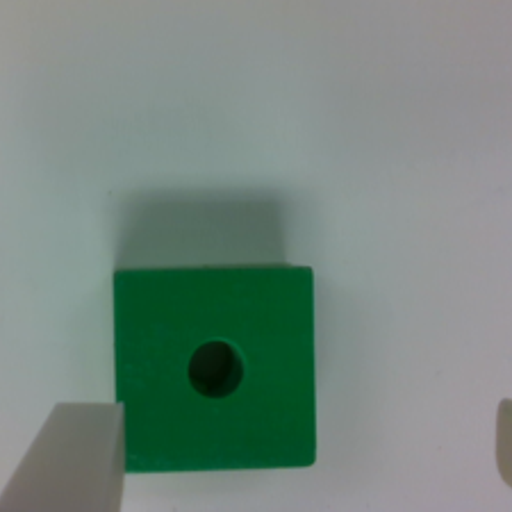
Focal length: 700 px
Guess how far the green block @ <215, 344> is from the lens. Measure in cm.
20.4 centimeters
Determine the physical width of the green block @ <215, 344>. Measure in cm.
5.5 centimeters
